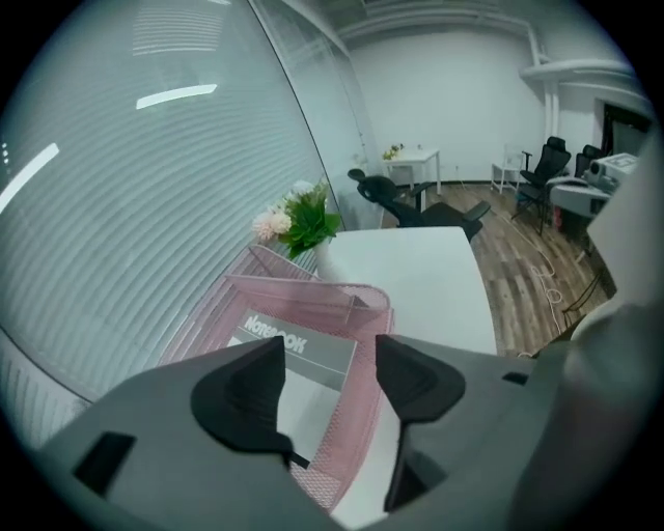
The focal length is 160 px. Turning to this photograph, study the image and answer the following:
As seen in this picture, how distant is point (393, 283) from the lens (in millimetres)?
485

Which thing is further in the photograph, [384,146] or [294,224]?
[384,146]

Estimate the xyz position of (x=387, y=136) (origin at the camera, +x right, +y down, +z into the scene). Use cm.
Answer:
(95.3, -214.7, 212.5)

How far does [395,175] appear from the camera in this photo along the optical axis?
2.355 m

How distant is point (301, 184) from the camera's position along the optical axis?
36.6 cm

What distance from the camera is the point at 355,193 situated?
1.141 meters

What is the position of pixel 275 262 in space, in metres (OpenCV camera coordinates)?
(-0.130, -0.002, 0.356)

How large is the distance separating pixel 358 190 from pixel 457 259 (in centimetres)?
59.9

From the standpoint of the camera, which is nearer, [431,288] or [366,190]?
[431,288]

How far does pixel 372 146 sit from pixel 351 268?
2.171 meters

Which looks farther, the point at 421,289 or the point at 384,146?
the point at 384,146

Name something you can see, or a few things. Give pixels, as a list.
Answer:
- notebook (302, 354)
- organizer (342, 302)

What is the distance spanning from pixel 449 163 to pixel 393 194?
8.756 feet

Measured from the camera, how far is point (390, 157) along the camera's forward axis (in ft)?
6.030

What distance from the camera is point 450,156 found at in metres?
1.997

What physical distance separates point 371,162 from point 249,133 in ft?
5.904

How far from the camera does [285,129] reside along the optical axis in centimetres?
46.6

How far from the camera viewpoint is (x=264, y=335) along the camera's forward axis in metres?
0.222
